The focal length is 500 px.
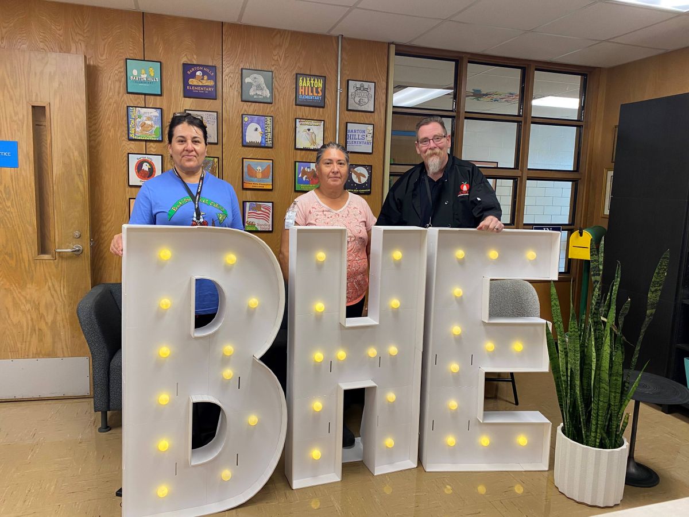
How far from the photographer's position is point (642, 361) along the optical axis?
12.2 feet

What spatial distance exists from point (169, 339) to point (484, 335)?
1.58 meters

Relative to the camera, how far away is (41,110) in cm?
345

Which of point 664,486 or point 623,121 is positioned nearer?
point 664,486

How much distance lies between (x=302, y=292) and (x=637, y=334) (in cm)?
285

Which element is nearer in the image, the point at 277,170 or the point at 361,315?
the point at 361,315

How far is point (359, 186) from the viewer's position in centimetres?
419

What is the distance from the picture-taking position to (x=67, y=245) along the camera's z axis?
138 inches

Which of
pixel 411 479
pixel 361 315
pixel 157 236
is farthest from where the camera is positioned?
pixel 361 315

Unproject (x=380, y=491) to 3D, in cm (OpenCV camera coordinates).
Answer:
(17, 113, 243)

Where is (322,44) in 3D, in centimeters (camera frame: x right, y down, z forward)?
(-17, -170, 399)

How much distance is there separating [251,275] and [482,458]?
1586mm

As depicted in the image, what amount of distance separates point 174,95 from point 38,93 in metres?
0.88

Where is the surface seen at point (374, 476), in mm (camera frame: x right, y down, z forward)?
(151, 1112, 2564)

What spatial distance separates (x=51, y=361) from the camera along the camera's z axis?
3559 mm

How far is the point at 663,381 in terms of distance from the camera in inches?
108

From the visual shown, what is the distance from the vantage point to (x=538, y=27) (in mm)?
3732

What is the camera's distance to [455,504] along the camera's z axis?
7.69 ft

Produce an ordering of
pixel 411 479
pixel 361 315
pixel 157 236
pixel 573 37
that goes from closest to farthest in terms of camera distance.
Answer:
pixel 157 236 → pixel 411 479 → pixel 361 315 → pixel 573 37

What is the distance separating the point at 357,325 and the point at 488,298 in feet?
2.38

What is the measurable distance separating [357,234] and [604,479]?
1.69 metres

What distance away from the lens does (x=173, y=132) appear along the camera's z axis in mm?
2451
